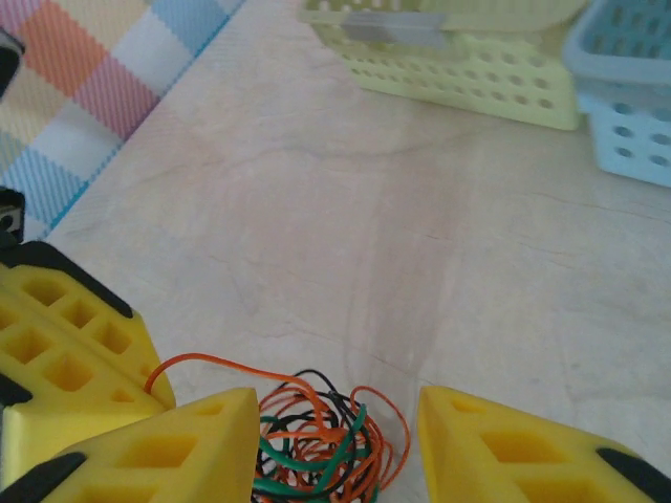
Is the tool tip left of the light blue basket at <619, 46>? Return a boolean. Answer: True
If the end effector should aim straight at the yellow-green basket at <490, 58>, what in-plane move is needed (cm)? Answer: right by 8.2 / up by 6.9
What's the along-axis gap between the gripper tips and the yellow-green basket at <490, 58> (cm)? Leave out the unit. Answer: 17.2
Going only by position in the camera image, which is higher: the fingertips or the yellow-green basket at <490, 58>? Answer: The yellow-green basket at <490, 58>
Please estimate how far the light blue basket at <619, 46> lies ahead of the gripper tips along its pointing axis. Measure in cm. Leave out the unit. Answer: 13.9
